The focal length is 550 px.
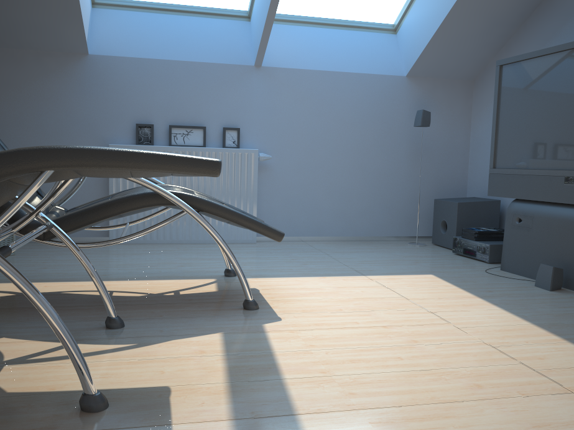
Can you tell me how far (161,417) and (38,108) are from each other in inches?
140

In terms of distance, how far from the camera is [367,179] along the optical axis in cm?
501

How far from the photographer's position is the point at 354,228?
502 cm

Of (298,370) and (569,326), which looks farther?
(569,326)

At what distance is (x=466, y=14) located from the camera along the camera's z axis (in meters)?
4.31

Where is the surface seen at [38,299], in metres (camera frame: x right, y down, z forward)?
(-0.65, 0.22, 1.44)

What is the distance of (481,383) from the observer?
1.76 meters

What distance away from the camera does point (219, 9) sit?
191 inches

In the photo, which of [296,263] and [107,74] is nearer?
[296,263]

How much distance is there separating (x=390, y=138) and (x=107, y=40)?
256 cm

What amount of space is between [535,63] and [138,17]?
312 cm

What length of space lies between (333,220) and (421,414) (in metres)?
3.48

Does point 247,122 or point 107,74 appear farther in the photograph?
point 247,122

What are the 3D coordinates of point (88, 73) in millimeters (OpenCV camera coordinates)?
(-1575, -1128, 4393)

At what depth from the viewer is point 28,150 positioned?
1452 mm

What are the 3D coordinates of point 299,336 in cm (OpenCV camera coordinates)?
(5, 48, 219)

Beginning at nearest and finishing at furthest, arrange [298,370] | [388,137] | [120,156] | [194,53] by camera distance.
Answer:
[120,156], [298,370], [194,53], [388,137]

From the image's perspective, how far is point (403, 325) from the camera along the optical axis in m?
2.38

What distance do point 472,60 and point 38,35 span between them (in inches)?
141

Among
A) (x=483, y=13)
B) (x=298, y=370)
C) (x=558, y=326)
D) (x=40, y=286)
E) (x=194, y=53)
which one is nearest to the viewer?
(x=298, y=370)

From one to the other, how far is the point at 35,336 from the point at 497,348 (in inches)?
69.6

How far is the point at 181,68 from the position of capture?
455cm

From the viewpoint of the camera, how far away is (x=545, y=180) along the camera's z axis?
3444mm
